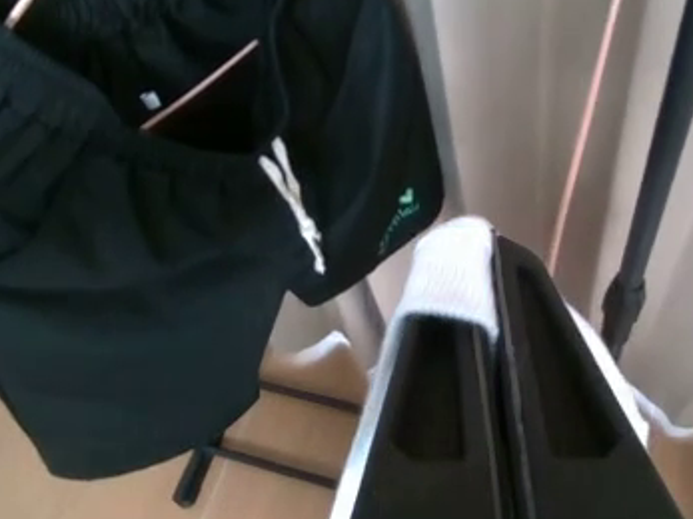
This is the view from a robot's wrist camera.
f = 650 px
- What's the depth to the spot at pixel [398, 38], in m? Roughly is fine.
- About 0.65 metres
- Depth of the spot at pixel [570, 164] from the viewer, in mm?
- About 718 millimetres
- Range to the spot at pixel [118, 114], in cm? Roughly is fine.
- About 54 centimetres
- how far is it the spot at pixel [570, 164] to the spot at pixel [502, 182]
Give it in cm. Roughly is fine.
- About 10 centimetres
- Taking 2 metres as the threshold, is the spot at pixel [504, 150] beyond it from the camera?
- Nope
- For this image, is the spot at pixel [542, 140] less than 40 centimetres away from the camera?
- Nope
